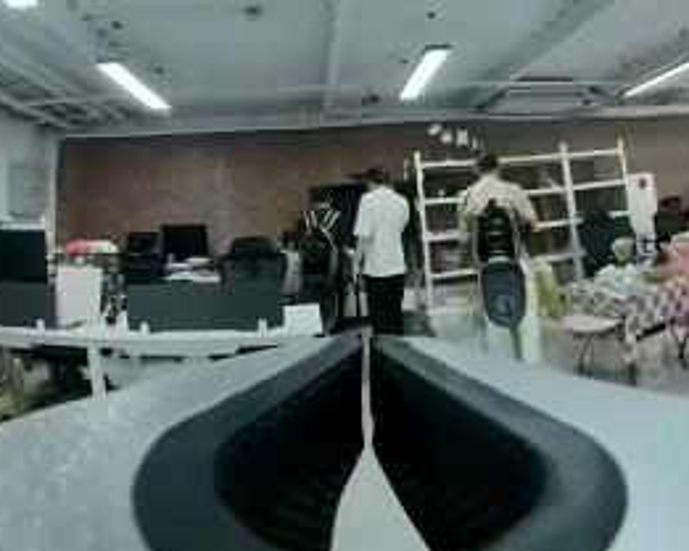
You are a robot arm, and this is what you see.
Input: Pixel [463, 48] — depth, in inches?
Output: approximately 130.2 inches
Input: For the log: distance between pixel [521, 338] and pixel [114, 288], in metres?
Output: approximately 2.686 metres
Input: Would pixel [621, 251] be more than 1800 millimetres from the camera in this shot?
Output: yes
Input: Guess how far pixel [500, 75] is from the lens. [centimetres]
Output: approximately 384.2 centimetres
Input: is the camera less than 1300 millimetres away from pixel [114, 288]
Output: no
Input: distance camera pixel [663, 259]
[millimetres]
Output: approximately 2620 millimetres
